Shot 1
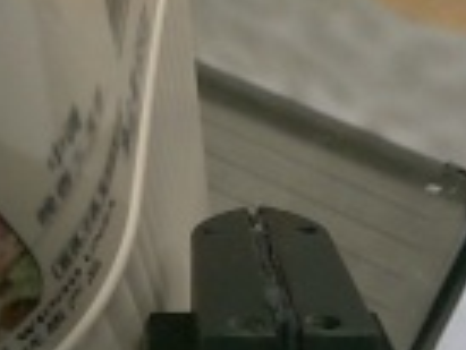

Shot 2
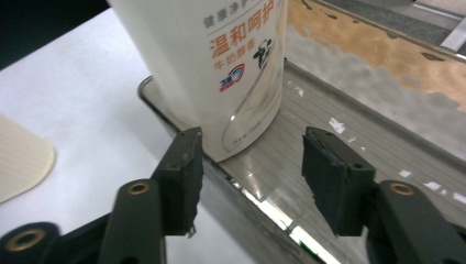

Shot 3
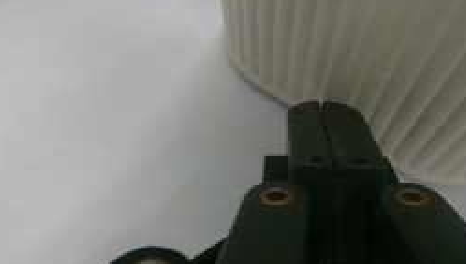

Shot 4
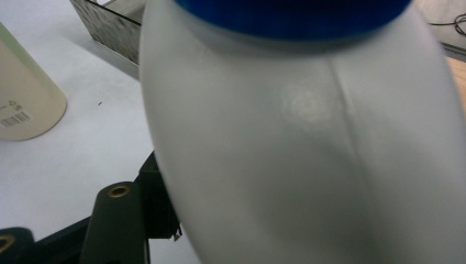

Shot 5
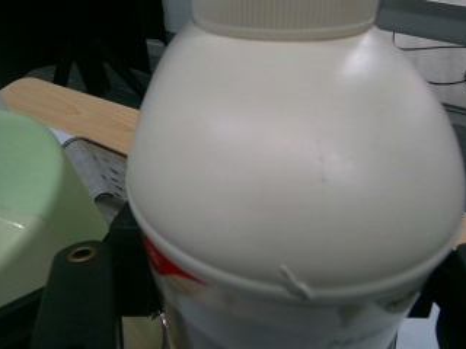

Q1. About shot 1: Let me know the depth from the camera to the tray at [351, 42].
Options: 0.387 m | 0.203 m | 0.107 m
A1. 0.203 m

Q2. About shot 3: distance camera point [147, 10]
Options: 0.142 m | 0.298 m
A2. 0.142 m

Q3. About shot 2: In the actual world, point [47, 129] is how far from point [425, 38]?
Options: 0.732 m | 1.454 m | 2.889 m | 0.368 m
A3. 1.454 m

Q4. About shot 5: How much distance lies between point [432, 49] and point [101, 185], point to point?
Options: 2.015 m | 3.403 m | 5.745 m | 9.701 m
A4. 2.015 m

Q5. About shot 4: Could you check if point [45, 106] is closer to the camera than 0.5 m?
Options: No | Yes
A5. Yes

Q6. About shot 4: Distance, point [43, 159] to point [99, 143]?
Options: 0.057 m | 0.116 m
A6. 0.057 m

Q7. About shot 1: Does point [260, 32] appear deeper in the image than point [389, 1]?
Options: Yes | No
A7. Yes

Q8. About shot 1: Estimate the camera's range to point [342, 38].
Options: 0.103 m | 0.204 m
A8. 0.204 m

